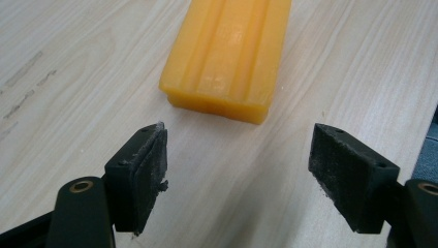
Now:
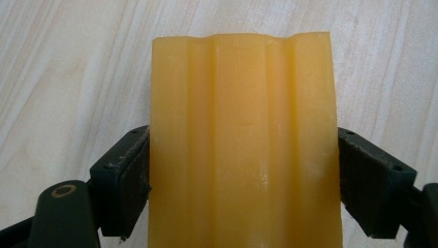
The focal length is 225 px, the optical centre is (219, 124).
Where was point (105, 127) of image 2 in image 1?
[160, 26]
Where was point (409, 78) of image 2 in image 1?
[350, 31]
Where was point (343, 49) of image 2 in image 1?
[311, 11]
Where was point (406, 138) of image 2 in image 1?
[342, 62]
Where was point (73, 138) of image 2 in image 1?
[139, 29]
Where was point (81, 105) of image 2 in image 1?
[150, 14]
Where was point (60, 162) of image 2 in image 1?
[127, 39]
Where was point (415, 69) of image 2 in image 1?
[354, 28]
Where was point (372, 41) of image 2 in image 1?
[330, 10]
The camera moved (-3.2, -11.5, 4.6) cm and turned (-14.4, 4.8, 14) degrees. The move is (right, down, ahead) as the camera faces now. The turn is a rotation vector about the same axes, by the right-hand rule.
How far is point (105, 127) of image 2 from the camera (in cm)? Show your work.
In image 1: (160, 26)
Lens distortion: small
With the camera's turn undone = (160, 26) rotated by (14.4, -4.8, -14) degrees = (94, -31)
Disparity in y = -31 - 127 = -158 px
Pixels from centre = -31 - 124 = -155 px
Depth = (focal length * move down - pixels from centre * move ahead) / disparity = (225 * (-11.5) - (-155) * 4.6) / (-158) = (-2587.5 - (-713)) / (-158) = -1874.5 / (-158) = 11.9 cm
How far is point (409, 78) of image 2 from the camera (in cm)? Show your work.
In image 1: (350, 31)
Lens distortion: small
With the camera's turn undone = (350, 31) rotated by (14.4, -4.8, -14) degrees = (309, -71)
Disparity in y = -71 - 78 = -149 px
Pixels from centre = -71 - 124 = -195 px
Depth = (focal length * move down - pixels from centre * move ahead) / disparity = (225 * (-11.5) - (-195) * 4.6) / (-149) = (-2587.5 - (-897)) / (-149) = -1690.5 / (-149) = 11.3 cm
